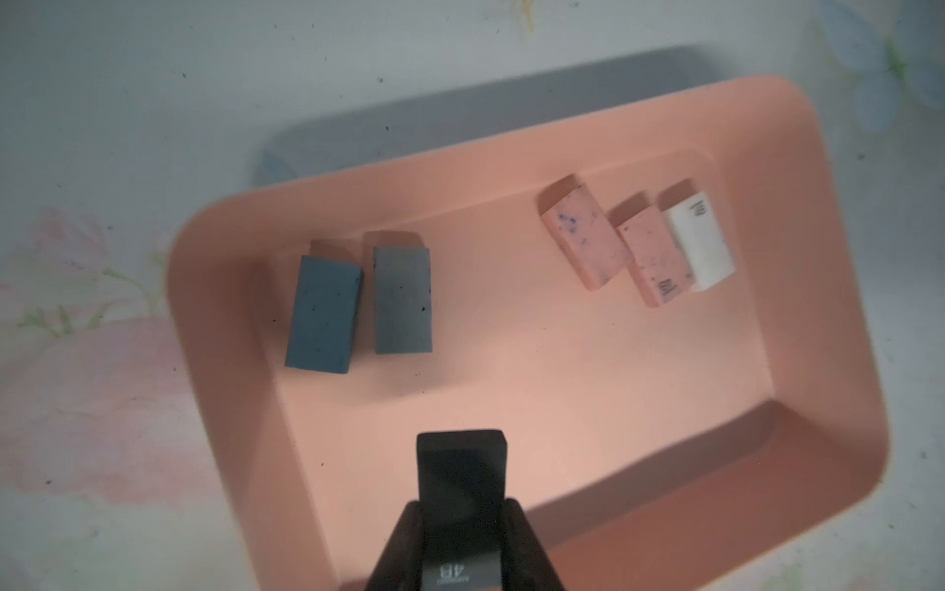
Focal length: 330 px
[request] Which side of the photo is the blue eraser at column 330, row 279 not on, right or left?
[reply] Right
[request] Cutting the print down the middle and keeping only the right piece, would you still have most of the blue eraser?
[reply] No
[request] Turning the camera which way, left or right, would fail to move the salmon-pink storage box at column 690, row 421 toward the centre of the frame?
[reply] Left
